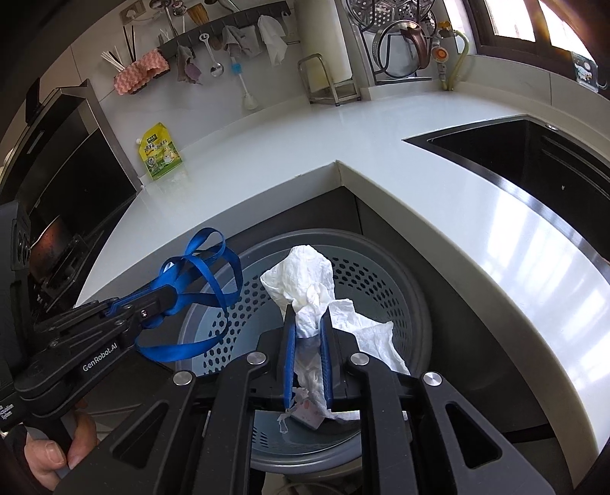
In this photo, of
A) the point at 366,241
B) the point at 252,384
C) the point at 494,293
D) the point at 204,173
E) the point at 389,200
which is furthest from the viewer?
the point at 204,173

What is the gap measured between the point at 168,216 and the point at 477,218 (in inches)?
15.47

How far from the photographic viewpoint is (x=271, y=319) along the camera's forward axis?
371 mm

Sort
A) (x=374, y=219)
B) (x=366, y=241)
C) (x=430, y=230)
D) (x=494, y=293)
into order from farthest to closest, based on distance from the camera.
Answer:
(x=374, y=219)
(x=366, y=241)
(x=430, y=230)
(x=494, y=293)

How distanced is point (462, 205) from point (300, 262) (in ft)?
0.437

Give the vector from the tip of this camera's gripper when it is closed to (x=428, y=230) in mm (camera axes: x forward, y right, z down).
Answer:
(23, 87, -58)

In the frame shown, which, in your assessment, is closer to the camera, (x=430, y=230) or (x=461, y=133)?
(x=430, y=230)

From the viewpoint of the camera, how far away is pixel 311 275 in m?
0.128

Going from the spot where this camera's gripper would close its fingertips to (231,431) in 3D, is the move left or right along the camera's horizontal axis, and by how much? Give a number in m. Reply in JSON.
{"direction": "left", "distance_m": 0.020}

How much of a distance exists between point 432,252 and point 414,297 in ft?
0.162

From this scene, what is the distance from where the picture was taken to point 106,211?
1.982 ft

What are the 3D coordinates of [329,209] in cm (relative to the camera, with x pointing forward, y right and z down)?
(31.3, 3.2, -6.9)

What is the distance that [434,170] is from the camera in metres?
0.192

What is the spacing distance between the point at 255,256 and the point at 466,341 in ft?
0.865

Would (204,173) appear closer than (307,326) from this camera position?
No

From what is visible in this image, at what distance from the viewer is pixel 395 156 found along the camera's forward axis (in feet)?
0.757

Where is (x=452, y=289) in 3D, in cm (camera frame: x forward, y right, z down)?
(16.2, 11.8, 2.4)

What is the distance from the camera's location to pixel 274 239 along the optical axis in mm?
300

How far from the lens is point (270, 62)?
1.854 feet

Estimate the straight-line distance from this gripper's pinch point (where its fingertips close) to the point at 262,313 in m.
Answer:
0.244

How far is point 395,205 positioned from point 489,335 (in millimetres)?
131

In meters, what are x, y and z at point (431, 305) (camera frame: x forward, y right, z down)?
(0.203, 0.122, 0.044)

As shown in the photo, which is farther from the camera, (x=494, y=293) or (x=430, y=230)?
(x=430, y=230)

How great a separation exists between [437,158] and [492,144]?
0.704 ft

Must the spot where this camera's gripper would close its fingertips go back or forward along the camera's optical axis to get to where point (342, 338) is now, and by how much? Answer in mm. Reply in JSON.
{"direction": "back", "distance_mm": 36}

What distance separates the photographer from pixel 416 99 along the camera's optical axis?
432mm

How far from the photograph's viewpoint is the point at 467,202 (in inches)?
5.90
